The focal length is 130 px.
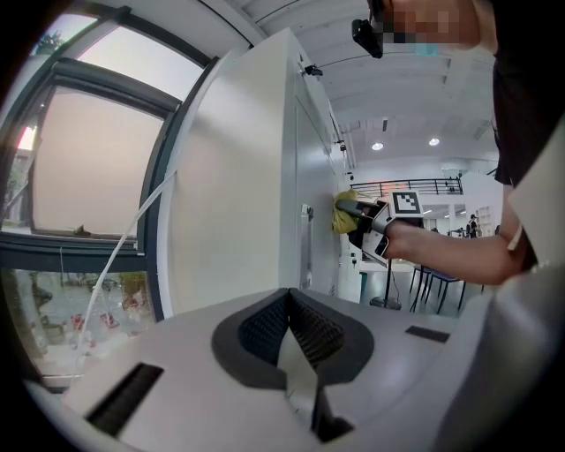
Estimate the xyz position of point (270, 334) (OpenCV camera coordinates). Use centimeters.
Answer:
(-1.0, 7.5, 7.7)

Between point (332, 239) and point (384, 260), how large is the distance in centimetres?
12.2

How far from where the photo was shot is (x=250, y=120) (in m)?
0.156

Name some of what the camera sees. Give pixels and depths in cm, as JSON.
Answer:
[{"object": "cloth", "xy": [342, 224], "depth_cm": 30.9}]

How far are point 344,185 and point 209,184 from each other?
0.577 meters

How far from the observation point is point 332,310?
0.070 m

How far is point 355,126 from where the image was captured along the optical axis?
140.29 inches

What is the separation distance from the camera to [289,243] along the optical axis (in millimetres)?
130

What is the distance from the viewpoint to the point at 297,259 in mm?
146

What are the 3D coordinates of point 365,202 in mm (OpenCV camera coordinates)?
(177, -50, 267)

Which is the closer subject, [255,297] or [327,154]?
[255,297]

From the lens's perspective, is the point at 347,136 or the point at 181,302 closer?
the point at 181,302

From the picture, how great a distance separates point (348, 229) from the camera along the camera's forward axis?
0.305 meters

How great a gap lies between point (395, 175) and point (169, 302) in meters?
6.688

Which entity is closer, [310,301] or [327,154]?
[310,301]

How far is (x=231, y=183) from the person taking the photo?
15.8cm

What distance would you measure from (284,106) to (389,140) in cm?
596.0

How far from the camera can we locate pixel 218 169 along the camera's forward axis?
0.182 metres
